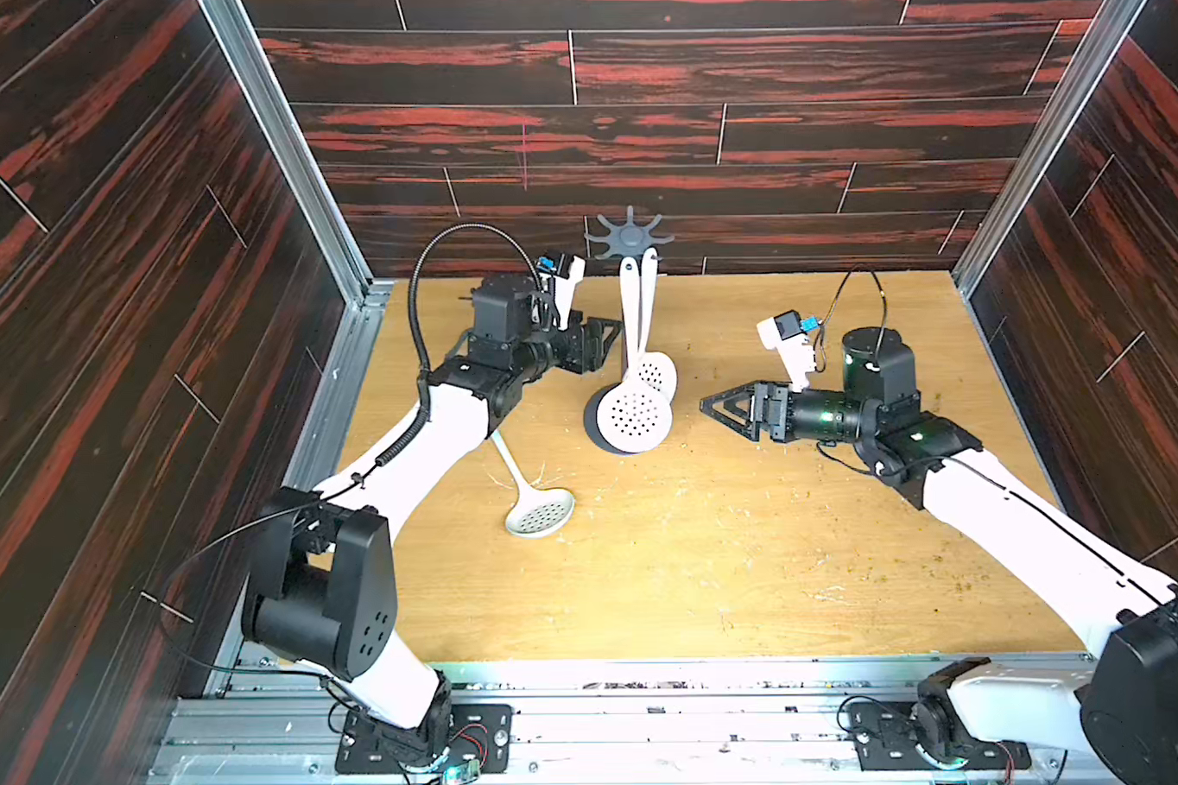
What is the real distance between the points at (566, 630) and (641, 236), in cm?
52.4
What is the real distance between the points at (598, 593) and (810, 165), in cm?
74.1
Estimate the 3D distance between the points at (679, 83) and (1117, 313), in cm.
68.2
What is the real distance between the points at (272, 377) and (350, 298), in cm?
29.7
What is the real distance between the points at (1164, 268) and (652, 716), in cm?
84.0
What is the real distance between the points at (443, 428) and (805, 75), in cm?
72.2
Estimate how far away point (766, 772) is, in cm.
72.9
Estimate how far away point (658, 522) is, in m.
0.925
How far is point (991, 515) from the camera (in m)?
0.519
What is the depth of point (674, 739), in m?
0.765
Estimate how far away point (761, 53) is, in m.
0.893
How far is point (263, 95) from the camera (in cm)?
92.1
